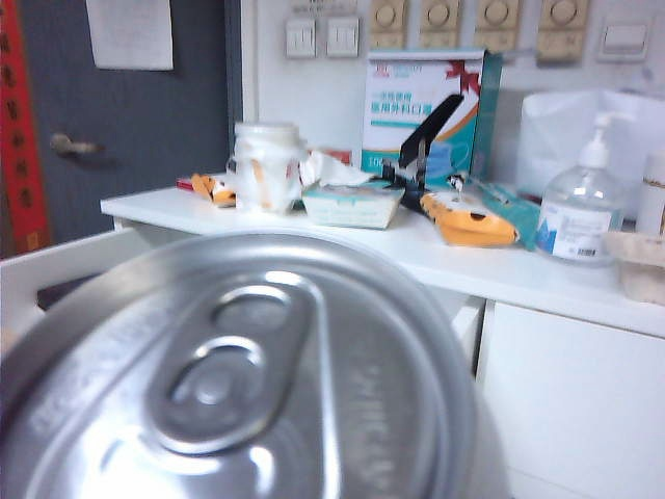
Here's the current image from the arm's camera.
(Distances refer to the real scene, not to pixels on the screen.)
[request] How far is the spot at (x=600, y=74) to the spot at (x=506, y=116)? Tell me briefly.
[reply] Around 19.7 centimetres.
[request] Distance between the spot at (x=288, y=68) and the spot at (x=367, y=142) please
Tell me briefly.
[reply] Roughly 43.9 centimetres.
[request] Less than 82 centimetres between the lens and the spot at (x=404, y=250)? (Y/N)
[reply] Y.
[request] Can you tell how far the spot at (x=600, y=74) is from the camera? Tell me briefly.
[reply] Somewhere near 98.6 centimetres.
